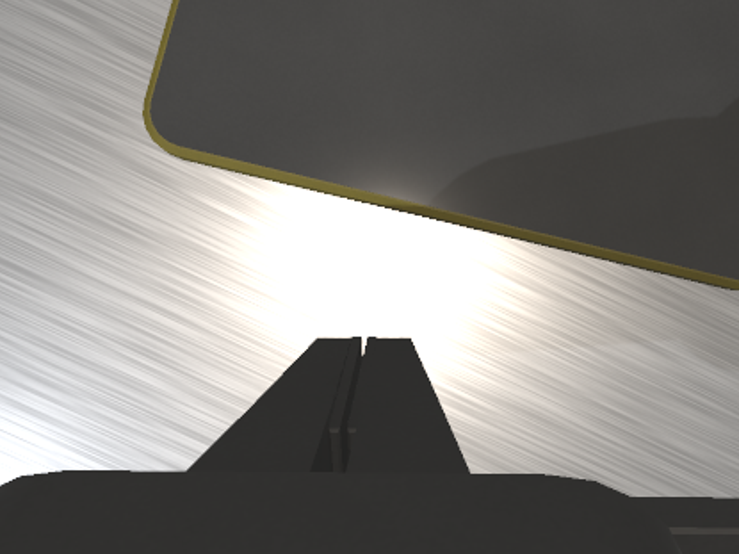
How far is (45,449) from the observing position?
172mm

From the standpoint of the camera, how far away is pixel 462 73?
6.52 inches

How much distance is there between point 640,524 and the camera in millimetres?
79

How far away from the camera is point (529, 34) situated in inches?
6.53

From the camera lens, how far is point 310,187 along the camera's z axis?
0.547 ft

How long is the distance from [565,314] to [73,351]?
0.364 feet

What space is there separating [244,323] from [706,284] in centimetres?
10.8

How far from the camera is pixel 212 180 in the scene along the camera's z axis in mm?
173

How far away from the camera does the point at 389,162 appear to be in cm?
16.5

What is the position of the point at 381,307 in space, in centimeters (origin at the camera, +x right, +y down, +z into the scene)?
(0.3, 0.7, 17.3)

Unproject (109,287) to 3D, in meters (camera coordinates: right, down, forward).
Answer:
(-0.057, 0.002, 0.172)

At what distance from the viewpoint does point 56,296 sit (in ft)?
0.56
